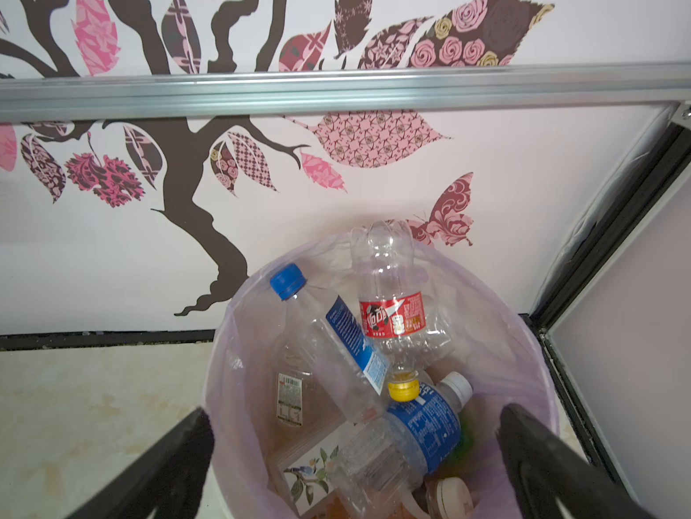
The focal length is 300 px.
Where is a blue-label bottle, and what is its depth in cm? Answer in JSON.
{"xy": [430, 418], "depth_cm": 27.6}
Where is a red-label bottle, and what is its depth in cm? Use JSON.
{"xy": [395, 314], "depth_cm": 26.7}
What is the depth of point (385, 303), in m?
0.27
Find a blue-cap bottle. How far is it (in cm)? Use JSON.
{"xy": [286, 281], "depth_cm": 28.5}
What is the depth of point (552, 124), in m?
0.38
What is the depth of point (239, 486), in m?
0.19
